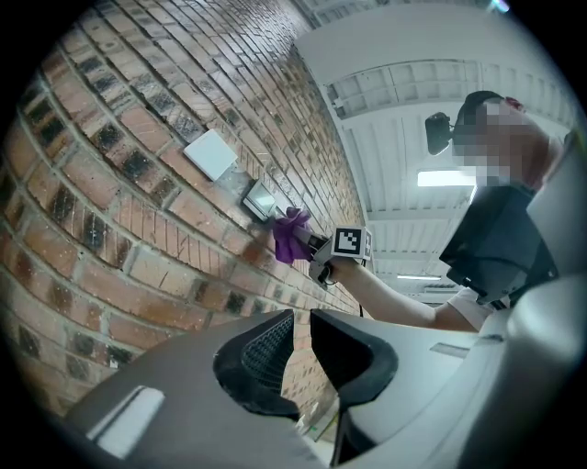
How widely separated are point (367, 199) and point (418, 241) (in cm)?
136.0

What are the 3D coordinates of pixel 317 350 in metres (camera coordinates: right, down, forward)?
(0.018, 0.090, 0.089)

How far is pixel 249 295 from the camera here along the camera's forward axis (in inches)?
12.74

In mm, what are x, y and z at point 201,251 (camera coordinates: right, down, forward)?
(-178, 34, 240)

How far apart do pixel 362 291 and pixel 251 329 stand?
26.5 cm

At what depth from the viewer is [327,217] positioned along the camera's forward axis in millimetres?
708

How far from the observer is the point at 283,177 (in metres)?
0.433

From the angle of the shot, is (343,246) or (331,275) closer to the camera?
(343,246)

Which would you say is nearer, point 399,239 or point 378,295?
point 378,295

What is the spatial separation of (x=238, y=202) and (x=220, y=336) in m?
0.291

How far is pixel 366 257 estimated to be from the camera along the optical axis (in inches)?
10.57

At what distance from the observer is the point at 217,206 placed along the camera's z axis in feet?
0.871

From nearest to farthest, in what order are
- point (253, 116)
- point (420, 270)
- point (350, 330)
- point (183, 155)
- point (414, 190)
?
point (350, 330), point (183, 155), point (253, 116), point (414, 190), point (420, 270)

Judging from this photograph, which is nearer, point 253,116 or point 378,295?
point 378,295

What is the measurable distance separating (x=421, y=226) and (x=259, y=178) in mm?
2495

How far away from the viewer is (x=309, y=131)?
0.572 metres

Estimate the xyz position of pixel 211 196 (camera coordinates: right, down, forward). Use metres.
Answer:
(-0.167, -0.077, 0.255)

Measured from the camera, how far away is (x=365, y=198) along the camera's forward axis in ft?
5.973

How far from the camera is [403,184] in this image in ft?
4.526

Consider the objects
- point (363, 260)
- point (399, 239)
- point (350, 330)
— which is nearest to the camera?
point (350, 330)

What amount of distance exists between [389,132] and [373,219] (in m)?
1.228

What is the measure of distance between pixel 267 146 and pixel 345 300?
113.8cm

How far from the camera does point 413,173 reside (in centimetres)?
121.1
